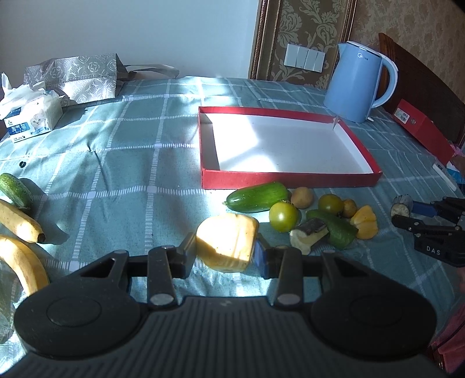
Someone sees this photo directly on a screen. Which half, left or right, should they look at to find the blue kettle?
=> right
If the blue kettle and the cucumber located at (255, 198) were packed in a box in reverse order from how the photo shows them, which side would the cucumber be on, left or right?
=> right
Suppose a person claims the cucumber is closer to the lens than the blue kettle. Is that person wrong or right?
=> right
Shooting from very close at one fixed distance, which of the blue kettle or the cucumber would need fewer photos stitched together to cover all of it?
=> the cucumber
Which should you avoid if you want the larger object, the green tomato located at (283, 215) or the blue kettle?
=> the green tomato
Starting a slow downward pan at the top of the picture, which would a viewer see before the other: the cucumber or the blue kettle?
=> the blue kettle
